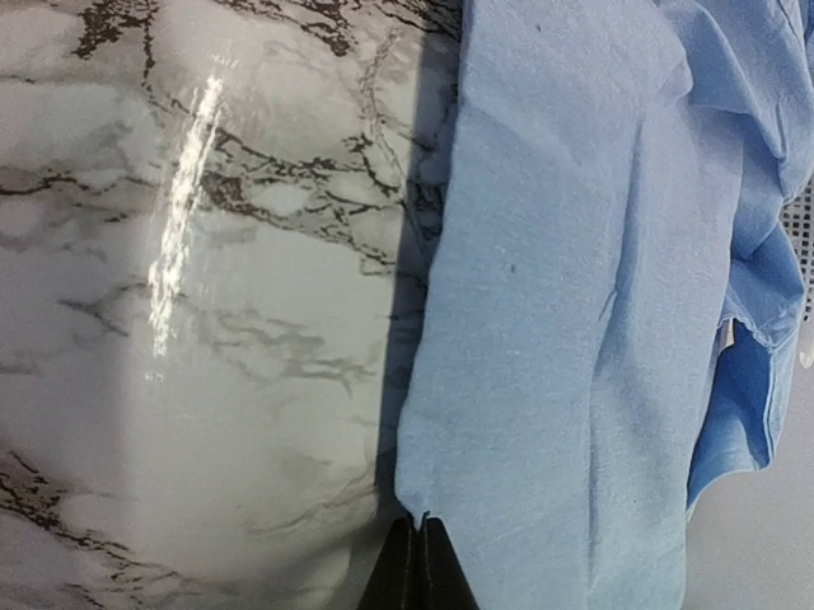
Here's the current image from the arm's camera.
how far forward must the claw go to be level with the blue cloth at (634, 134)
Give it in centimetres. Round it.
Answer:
9
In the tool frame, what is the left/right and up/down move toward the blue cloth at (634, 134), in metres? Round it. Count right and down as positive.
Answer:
(0.08, -0.09)
